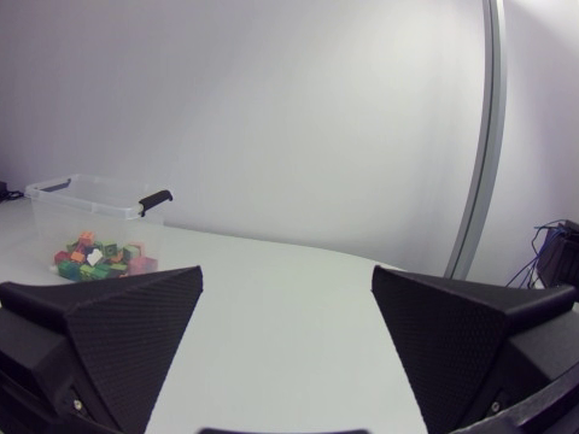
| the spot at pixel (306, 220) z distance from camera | 83.0 cm |
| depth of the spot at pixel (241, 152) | 76.0 cm |
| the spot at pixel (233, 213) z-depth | 81.1 cm |
